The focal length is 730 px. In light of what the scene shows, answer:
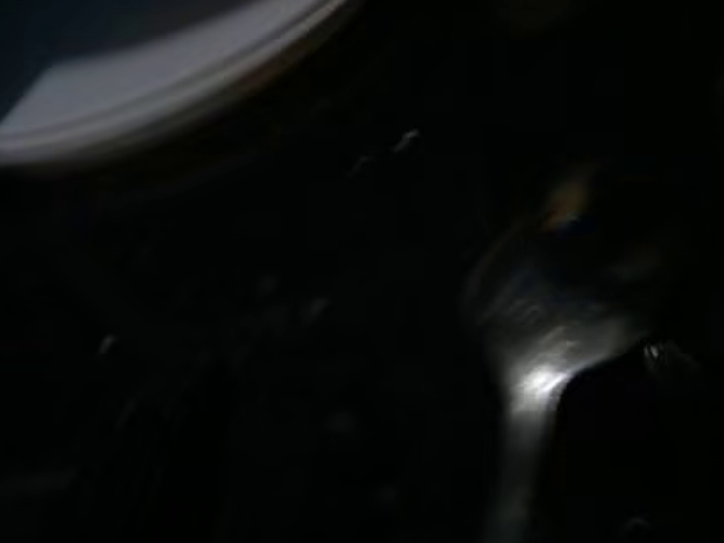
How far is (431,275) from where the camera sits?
0.17 meters

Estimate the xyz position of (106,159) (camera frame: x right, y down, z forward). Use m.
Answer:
(-0.091, -0.040, 0.262)

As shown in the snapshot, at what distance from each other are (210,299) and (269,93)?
0.09 m

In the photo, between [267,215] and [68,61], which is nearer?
[267,215]

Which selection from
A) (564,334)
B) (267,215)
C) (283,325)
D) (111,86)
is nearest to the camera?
(564,334)

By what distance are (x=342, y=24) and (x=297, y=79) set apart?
1.19 inches

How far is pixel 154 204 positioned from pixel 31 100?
6.9 centimetres

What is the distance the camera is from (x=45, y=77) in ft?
0.87

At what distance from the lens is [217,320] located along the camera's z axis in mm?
194

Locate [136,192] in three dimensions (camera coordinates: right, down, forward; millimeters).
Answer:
(-76, -27, 246)

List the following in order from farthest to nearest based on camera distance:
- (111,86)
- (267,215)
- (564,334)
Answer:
(111,86)
(267,215)
(564,334)

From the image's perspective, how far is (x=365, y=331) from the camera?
0.17 metres

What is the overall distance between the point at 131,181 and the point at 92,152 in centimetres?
2.2

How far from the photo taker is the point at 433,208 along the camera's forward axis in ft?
0.64

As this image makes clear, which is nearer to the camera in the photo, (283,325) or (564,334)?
(564,334)

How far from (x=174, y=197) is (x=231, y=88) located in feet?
0.15

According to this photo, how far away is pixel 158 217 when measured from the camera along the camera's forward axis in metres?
0.23

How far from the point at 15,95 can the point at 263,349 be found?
0.515ft

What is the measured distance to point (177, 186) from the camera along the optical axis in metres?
0.24

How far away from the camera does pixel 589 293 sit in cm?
14.6

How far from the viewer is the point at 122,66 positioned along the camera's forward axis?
261mm

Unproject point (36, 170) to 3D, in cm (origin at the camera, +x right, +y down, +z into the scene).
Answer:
(-11.9, -3.7, 26.9)
